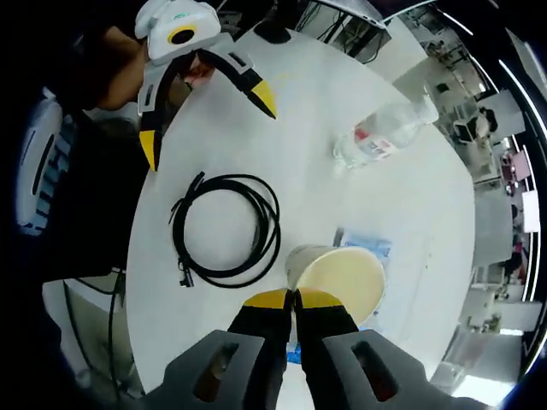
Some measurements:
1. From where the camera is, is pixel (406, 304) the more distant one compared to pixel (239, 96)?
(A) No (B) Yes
(B) Yes
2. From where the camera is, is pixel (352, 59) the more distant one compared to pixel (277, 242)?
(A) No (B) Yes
(B) Yes
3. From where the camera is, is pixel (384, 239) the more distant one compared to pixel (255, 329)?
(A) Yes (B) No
(A) Yes
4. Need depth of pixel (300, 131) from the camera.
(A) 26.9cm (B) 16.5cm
(A) 26.9cm
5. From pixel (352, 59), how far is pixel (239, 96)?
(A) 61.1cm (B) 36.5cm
(B) 36.5cm
